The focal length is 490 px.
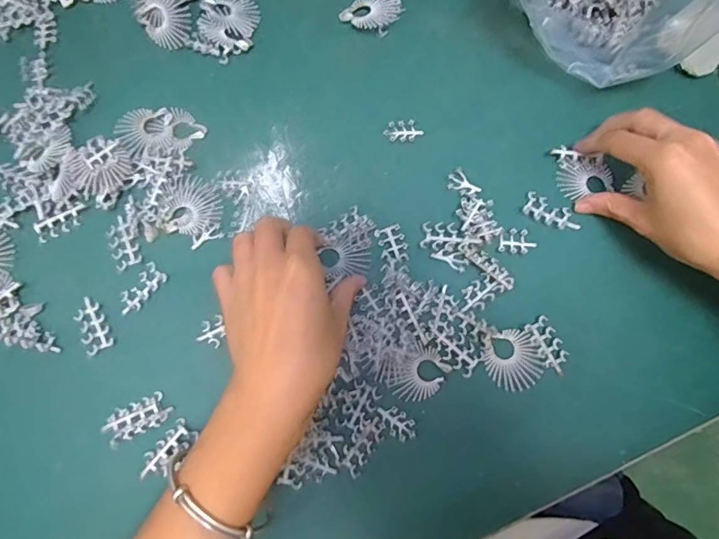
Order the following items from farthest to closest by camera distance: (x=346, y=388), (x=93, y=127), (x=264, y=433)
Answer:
(x=93, y=127) > (x=346, y=388) > (x=264, y=433)

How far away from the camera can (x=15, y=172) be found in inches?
14.08

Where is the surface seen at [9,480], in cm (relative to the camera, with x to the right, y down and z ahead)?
(-22.6, 13.6, 31.8)

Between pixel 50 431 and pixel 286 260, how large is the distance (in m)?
0.203

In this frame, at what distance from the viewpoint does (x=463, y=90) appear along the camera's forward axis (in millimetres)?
390

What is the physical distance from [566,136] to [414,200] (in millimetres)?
130

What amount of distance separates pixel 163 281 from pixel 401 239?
0.566 ft

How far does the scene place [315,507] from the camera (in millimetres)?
318

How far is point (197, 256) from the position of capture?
356 millimetres

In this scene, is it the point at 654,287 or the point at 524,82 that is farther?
the point at 524,82

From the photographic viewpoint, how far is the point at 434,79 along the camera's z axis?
1.284 ft

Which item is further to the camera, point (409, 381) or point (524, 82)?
point (524, 82)

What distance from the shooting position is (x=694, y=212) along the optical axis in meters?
0.292

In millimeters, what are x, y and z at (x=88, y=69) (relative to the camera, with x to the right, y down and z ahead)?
(-213, -157, 386)

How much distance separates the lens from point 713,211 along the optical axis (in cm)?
28.9

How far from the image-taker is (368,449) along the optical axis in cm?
32.5

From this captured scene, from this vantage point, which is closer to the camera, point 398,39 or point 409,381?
point 409,381

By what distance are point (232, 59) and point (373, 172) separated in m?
0.147

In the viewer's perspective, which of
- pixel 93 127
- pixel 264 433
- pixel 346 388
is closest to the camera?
pixel 264 433

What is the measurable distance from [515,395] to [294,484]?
158 millimetres

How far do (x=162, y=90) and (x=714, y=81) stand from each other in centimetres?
43.7

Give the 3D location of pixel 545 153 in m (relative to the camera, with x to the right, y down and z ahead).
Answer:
(0.143, -0.089, 0.377)

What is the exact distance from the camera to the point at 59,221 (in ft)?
1.170
